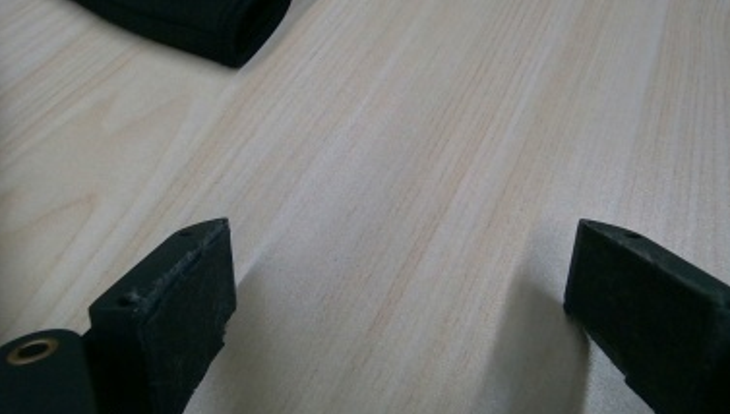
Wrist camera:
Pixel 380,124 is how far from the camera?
13.1 cm
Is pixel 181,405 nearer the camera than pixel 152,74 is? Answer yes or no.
Yes
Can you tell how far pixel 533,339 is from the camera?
10.0 cm
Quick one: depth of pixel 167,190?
11.9 cm
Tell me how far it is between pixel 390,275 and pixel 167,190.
6.7 cm
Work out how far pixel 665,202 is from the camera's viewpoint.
11.8 cm
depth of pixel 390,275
10.8 cm
